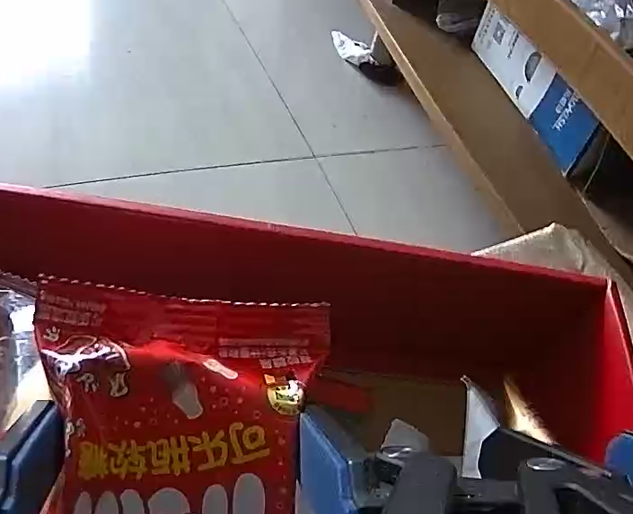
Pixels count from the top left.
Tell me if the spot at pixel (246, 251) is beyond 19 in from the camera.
No.
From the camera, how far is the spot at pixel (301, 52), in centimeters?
94.0 cm.
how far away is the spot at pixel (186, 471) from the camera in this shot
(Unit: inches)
5.4 in.
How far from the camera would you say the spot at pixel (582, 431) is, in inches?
9.6 in.
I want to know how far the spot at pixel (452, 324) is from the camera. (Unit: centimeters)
25.6 cm.
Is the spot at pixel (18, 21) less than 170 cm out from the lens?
Yes.
